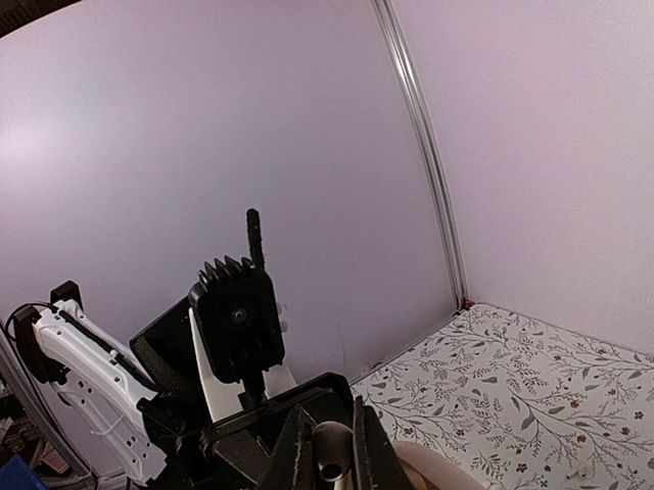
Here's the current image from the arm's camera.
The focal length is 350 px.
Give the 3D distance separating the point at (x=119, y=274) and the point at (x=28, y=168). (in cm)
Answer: Roughly 26.9 cm.
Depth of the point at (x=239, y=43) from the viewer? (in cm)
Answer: Approximately 59.6 cm.
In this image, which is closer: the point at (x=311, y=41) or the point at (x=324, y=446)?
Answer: Should be the point at (x=324, y=446).
